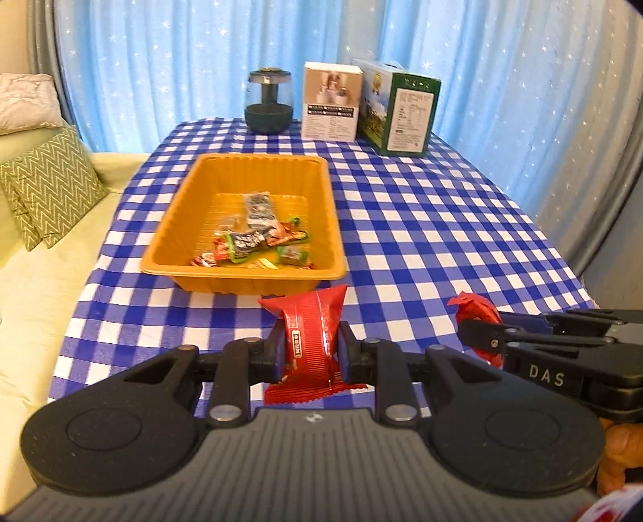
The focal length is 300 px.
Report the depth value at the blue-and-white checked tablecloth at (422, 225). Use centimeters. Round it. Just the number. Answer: 47
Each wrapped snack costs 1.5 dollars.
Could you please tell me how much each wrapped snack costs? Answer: Each wrapped snack costs 1.5 dollars.
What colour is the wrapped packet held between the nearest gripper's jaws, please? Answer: The wrapped packet is red.
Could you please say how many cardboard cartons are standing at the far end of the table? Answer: Two cartons
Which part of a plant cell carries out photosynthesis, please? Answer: The chloroplast
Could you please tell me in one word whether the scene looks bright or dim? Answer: Bright
